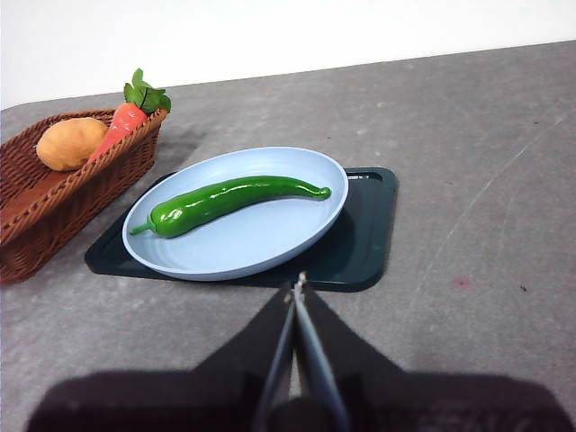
Query: Depth difference? the surface at (175, 132) vs. the surface at (450, 292).
(A) 1 inch
(B) 3 inches
(C) 6 inches
(D) 13 inches
Result: (D)
Query: Depth difference? the surface at (175, 142) vs. the surface at (507, 283).
(A) 12 inches
(B) 23 inches
(C) 43 inches
(D) 82 inches
Result: (A)
Query: Depth difference? the surface at (2, 85) vs. the surface at (19, 320).
(A) 22 inches
(B) 11 inches
Result: (A)
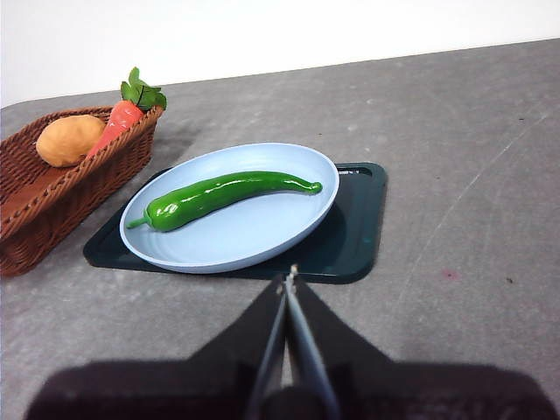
Query: Depth difference? the surface at (136, 87) vs. the surface at (382, 269).
(A) 30 inches
(B) 19 inches
(C) 7 inches
(D) 12 inches
Result: (C)
Query: Depth difference? the surface at (408, 162) vs. the surface at (279, 374).
(A) 11 inches
(B) 17 inches
Result: (A)
Query: Depth difference? the surface at (87, 48) vs. the surface at (385, 129).
(A) 13 inches
(B) 9 inches
(C) 18 inches
Result: (A)
